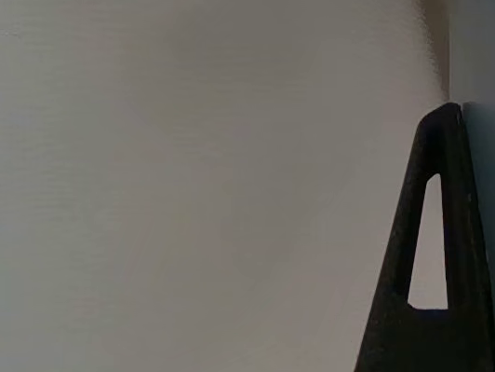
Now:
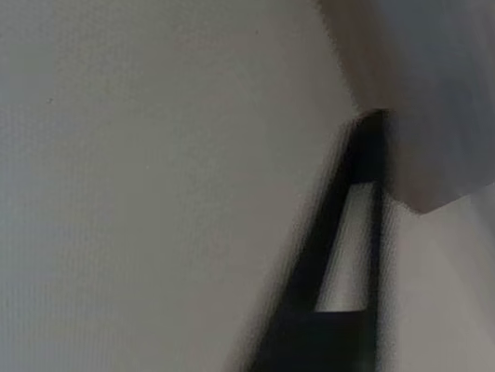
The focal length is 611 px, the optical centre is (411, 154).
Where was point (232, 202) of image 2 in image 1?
[325, 189]
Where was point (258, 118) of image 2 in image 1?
[357, 106]
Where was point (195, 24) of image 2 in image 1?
[308, 12]
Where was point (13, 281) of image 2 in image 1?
[117, 258]
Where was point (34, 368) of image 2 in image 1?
[128, 345]
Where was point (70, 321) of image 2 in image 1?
[165, 300]
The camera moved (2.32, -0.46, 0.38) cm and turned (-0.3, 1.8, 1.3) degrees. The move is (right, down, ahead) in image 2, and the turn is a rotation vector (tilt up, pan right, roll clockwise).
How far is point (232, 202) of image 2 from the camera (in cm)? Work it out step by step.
Match in image 1: (325, 189)
Lens distortion: small
Without the rotation = (325, 189) rotated by (0.3, -1.8, -1.3) degrees = (306, 188)
Parallax in x = 306 - 232 = 74 px
Pixels from centre = 306 - 411 = -105 px
Depth = (focal length * move right - pixels from centre * move ahead) / parallax = (611 * 2.32 - (-105) * 0.38) / 74 = (1417.52 - (-39.9)) / 74 = 1457.42 / 74 = 19.7 cm
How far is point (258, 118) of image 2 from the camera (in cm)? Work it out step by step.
Match in image 1: (357, 106)
Lens distortion: small
Without the rotation = (357, 106) rotated by (0.3, -1.8, -1.3) degrees = (336, 104)
Parallax in x = 336 - 258 = 78 px
Pixels from centre = 336 - 411 = -75 px
Depth = (focal length * move right - pixels from centre * move ahead) / parallax = (611 * 2.32 - (-75) * 0.38) / 78 = (1417.52 - (-28.5)) / 78 = 1446.02 / 78 = 18.5 cm
